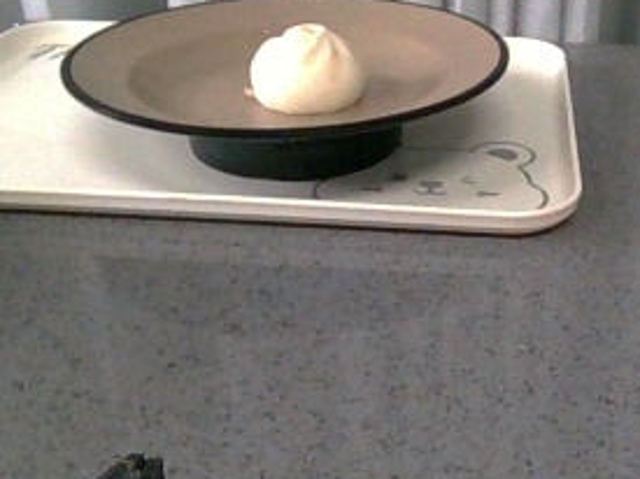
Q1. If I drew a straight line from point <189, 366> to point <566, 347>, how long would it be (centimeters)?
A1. 13.8

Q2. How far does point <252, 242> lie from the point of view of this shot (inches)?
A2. 16.7

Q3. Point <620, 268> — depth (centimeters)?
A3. 38.8

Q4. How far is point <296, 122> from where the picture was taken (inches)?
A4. 18.9

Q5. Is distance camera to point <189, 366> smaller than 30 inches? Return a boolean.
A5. True

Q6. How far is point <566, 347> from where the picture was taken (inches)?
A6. 13.3

